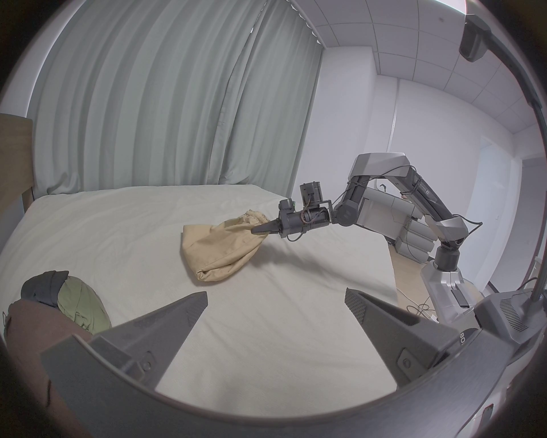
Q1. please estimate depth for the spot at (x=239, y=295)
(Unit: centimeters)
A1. about 30 cm

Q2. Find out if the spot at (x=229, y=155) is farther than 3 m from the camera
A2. nope

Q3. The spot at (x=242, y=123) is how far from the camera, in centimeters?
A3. about 124 cm

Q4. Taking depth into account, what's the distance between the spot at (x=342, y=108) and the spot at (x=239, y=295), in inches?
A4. about 95 in

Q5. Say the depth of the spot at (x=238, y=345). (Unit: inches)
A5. about 8 in

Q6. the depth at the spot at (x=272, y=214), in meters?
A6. about 0.86 m

